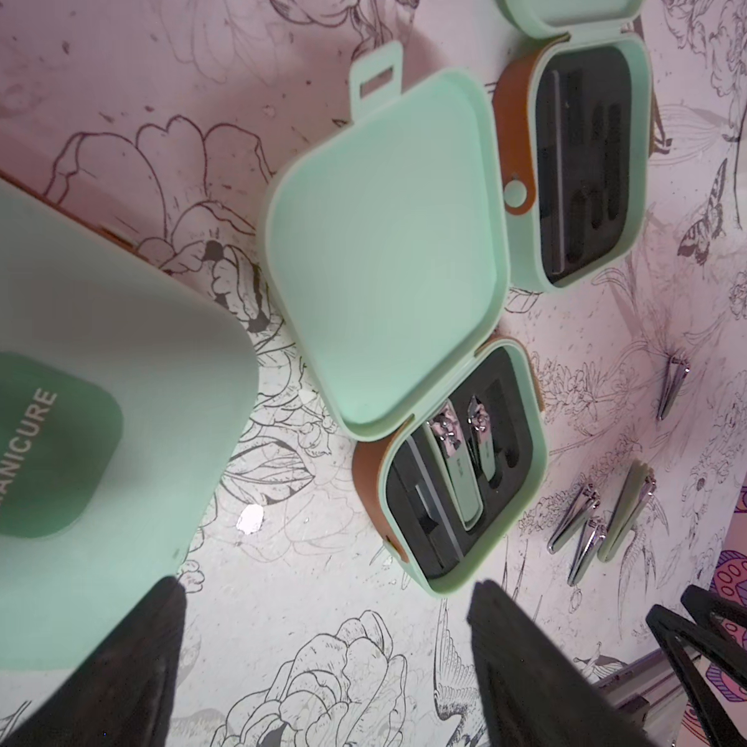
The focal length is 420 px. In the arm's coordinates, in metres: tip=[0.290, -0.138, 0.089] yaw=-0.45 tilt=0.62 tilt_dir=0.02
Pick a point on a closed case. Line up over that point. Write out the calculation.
Closed case: at (5, 446)
Spot straight below the gripper: (220, 472)
Gap right in the picture ≈ -0.060 m
Gap up in the picture ≈ 0.031 m
Picture right, in the arm's axes = (cos(yaw), sin(yaw)) = (cos(-0.45), sin(-0.45)) = (0.900, -0.435)
Picture up, in the arm's axes = (-sin(yaw), cos(yaw)) = (0.435, 0.900)
Move = gap right * picture right + gap up * picture up = -0.060 * (0.900, -0.435) + 0.031 * (0.435, 0.900) = (-0.041, 0.054) m
New position = tip + move = (0.290, -0.138) + (-0.041, 0.054) = (0.249, -0.084) m
Distance to move = sqrt((-0.041)^2 + 0.054^2) = 0.068 m
Lined up to begin with (within 0.02 m)? 0.068 >= 0.02, so no
